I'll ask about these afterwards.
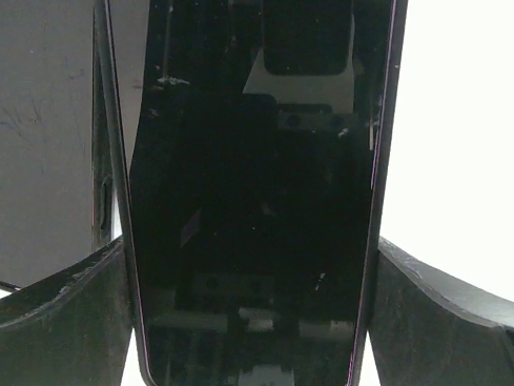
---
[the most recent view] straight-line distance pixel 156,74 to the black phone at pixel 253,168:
3.5 cm.
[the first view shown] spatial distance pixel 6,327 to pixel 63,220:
9.1 cm.
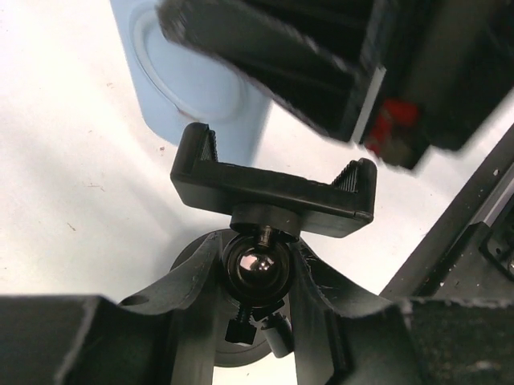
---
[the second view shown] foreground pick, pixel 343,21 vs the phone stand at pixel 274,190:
Pixel 343,21.
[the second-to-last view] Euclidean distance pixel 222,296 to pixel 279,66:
7.0 cm.
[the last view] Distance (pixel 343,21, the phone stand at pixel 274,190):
6.1 cm.
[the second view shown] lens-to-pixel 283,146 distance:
33.5 cm.
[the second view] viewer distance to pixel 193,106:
15.1 cm.
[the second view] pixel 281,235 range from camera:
12.7 cm.
